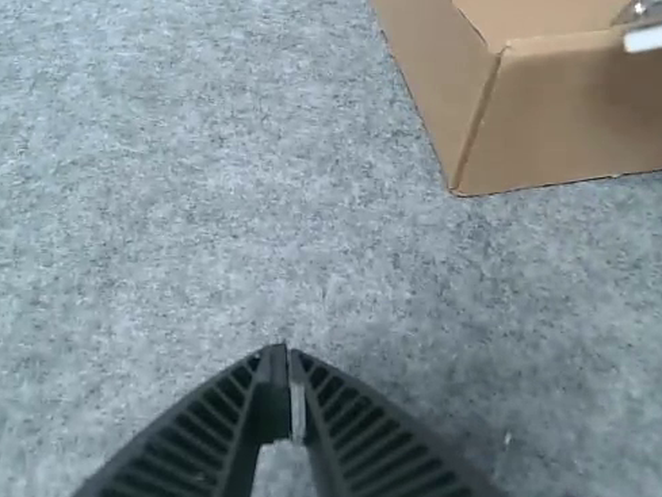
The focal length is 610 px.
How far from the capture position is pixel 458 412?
0.187 meters

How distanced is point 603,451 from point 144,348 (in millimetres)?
143

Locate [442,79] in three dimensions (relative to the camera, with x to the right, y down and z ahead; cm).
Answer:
(4.0, -6.1, 22.1)

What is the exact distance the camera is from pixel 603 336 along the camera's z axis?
8.02 inches

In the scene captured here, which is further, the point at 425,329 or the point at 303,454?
the point at 425,329

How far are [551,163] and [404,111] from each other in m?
0.064

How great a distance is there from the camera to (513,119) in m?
0.203

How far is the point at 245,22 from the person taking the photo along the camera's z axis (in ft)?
0.927

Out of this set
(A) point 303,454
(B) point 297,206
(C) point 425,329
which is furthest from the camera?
(B) point 297,206

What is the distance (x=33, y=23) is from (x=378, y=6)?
0.511 feet

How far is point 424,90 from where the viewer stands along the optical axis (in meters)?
0.241

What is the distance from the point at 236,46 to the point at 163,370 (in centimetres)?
15.3

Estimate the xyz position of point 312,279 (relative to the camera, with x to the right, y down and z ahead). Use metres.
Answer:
(-0.007, 0.011, 0.209)

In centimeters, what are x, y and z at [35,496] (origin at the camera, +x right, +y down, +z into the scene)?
(-8.1, 6.8, 16.6)

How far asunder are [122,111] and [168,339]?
0.104 m

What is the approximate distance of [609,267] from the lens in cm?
21.9

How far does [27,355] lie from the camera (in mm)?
188

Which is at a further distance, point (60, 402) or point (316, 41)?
point (316, 41)

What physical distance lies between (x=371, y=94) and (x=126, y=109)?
0.101 m

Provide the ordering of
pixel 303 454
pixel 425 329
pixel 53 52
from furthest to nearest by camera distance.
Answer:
pixel 53 52 → pixel 425 329 → pixel 303 454

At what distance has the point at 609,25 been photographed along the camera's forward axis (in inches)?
11.59

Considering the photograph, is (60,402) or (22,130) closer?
(60,402)

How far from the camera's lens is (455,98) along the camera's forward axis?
0.694ft
